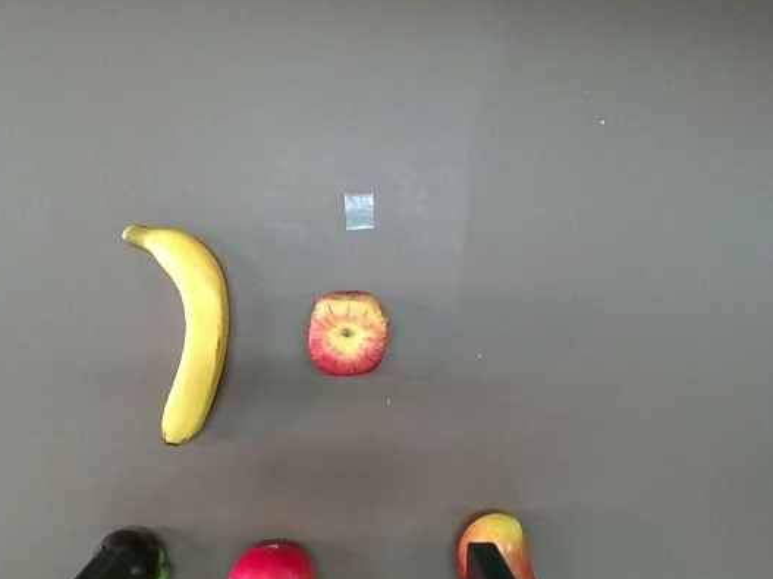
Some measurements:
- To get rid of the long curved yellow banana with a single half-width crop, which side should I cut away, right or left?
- left
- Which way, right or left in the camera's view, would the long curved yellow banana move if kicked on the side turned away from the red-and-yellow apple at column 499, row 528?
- right
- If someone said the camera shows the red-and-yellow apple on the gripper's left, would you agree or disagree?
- disagree
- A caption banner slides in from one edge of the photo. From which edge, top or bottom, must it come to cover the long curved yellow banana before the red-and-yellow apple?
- top
